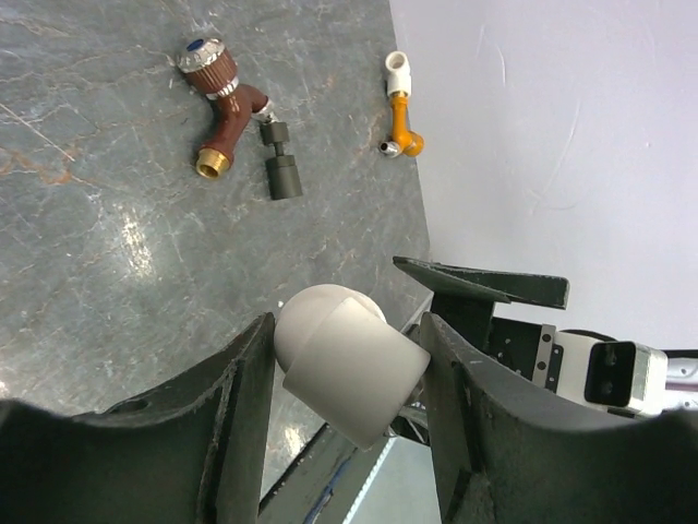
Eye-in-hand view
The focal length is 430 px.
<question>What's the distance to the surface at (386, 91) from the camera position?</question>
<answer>Roughly 26.8 inches.</answer>
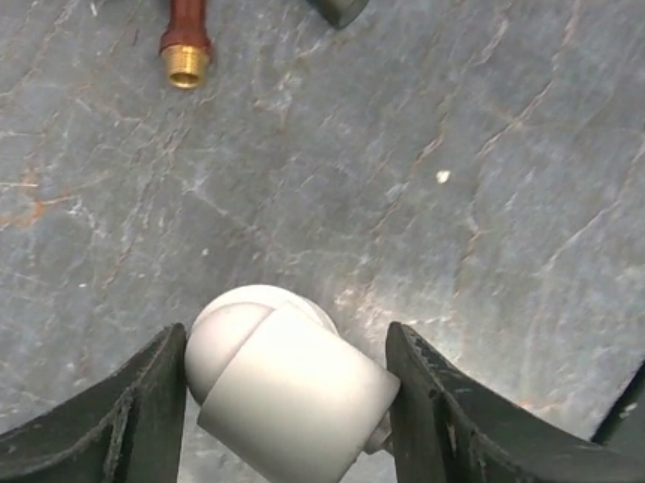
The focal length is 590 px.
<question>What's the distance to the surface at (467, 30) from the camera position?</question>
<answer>Roughly 13.8 inches.</answer>
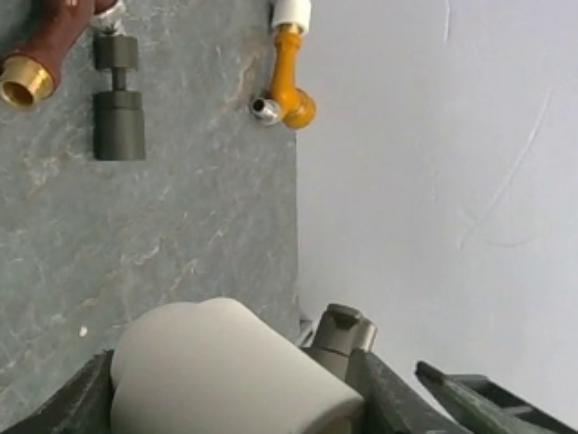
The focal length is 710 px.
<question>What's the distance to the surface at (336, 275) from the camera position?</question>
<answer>Roughly 34.7 inches.</answer>
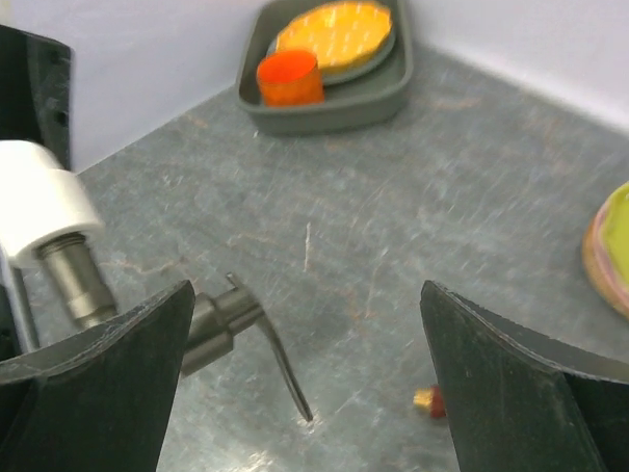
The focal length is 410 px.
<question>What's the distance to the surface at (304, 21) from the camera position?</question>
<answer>Roughly 28.6 inches.</answer>
